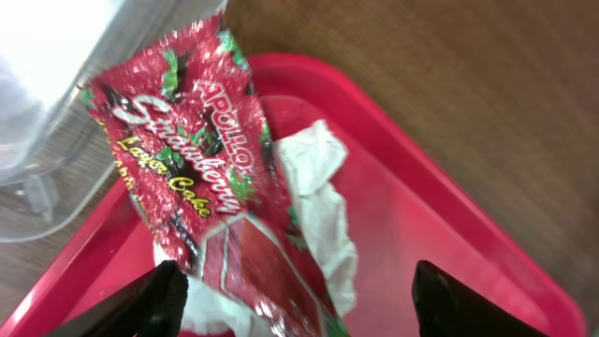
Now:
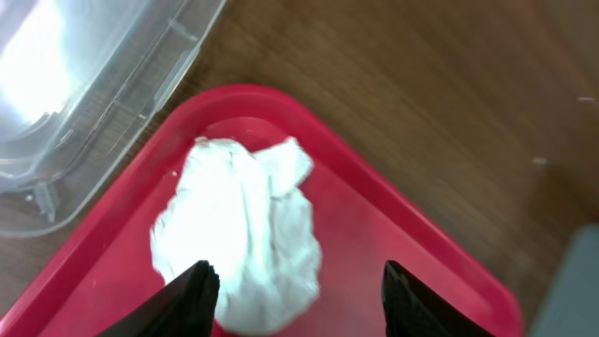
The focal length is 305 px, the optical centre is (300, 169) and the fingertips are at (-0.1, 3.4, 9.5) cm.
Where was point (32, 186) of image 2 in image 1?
[22, 179]
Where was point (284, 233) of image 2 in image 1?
[315, 236]
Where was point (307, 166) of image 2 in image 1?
[341, 155]
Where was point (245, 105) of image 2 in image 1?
[278, 80]
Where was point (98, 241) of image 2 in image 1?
[104, 246]
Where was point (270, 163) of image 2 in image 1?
[295, 154]
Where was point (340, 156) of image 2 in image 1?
[388, 143]
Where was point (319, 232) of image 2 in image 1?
[355, 233]
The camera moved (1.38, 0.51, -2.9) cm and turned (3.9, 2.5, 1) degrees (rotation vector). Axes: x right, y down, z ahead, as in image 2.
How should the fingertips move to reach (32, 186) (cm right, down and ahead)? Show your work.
Match in image 1: (22, 179)
Lens distortion: small
With the camera's turn undone = (22, 179) rotated by (-3.9, -2.5, -1) degrees = (-5, 206)
Shift in x = -5 - 32 = -37 px
Pixels from centre = -5 - 300 = -305 px
Depth = (focal length * move right - pixels from centre * move ahead) / shift = (305 * 1.38 - (-305) * (-2.9)) / (-37) = (420.9 - 884.5) / (-37) = -463.6 / (-37) = 12.5 cm
Right of the camera ≈ -11.2 cm
Down from the camera ≈ 0.7 cm
From the fingertips = (right, down, depth) - fingertips = (-11.2, 0.7, 12.5) - (-0.1, 3.4, 9.5) = (-11.1, -2.7, 3.0) cm
Is that point where the fingertips would close? no
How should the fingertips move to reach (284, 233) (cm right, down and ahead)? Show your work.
Match in image 1: (315, 236)
Lens distortion: small
With the camera's turn undone = (315, 236) rotated by (-3.9, -2.5, -1) degrees = (303, 258)
Shift in y = 258 - 233 = 25 px
Pixels from centre = 258 - 169 = 89 px
Depth = (focal length * move down - pixels from centre * move ahead) / shift = (305 * 0.51 - 89 * (-2.9)) / 25 = (155.55 - (-258.1)) / 25 = 413.65 / 25 = 16.5 cm
Right of the camera = (x - centre x) * depth / focal length = (284 - 300) * 16.5 / 305 = -0.9 cm
Down from the camera = (y - centre y) * depth / focal length = (233 - 169) * 16.5 / 305 = 3.5 cm
From the fingertips = (right, down, depth) - fingertips = (-0.9, 3.5, 16.5) - (-0.1, 3.4, 9.5) = (-0.8, 0.1, 7.0) cm
Is that point where the fingertips would close? no
